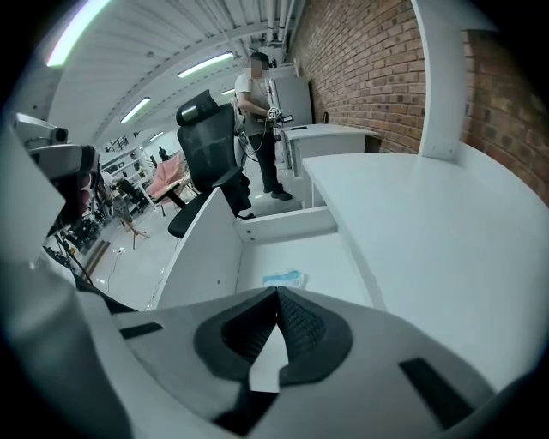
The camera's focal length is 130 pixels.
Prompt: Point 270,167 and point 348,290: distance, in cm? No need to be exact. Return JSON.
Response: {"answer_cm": 142}

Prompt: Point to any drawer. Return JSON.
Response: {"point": [322, 252]}

